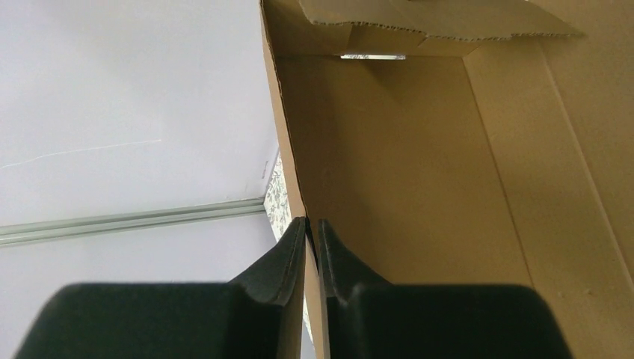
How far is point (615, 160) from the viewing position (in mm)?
185

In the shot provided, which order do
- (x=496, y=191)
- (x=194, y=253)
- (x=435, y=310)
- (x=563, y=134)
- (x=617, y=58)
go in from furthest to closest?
(x=194, y=253) > (x=496, y=191) > (x=563, y=134) > (x=617, y=58) > (x=435, y=310)

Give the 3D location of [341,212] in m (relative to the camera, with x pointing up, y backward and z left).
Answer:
(-0.020, -0.218, -0.015)

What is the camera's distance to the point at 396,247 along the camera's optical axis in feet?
0.714

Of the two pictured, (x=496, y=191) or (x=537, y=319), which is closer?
(x=537, y=319)

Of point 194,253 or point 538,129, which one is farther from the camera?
point 194,253

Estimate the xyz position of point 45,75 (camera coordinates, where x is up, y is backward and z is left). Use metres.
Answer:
(0.153, -0.454, 0.390)

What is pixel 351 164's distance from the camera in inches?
9.04

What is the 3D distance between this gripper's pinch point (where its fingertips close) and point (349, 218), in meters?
0.072

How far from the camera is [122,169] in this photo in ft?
2.061

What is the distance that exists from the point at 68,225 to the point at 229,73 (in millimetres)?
484

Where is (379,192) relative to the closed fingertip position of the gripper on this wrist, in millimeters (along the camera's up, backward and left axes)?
(12, -78, -45)

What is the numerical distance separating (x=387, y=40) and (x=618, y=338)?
9.46 inches

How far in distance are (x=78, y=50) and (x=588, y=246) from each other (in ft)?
1.995

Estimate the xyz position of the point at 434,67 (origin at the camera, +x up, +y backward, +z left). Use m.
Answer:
(0.094, -0.261, -0.095)

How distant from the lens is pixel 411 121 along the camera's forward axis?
0.810ft

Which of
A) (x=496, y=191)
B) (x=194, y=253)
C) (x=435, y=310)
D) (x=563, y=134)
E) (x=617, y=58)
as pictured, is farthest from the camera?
(x=194, y=253)

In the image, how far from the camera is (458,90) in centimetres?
26.0

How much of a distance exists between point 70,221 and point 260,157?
16.68 inches

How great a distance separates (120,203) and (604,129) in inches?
31.15

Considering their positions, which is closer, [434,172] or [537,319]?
[537,319]

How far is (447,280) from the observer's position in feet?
0.715

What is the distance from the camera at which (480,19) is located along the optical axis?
0.619 ft

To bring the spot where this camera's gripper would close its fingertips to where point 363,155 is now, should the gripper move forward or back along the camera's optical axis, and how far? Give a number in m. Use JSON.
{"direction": "forward", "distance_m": 0.084}

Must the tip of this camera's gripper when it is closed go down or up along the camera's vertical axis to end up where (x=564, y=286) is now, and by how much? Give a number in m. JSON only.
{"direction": "down", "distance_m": 0.051}

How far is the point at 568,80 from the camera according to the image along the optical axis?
202 millimetres

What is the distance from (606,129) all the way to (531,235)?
0.084m
